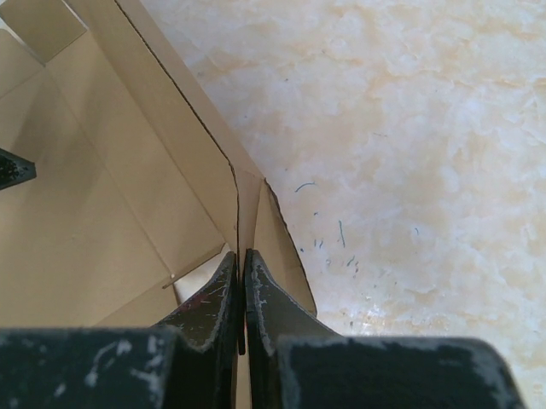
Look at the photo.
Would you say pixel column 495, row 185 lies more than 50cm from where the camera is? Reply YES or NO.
NO
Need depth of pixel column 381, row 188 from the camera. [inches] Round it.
13in
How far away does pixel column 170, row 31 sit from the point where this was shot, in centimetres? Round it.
38cm
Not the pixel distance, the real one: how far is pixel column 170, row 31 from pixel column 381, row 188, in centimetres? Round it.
27cm
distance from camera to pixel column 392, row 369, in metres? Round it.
0.03m
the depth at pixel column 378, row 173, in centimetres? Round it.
35cm
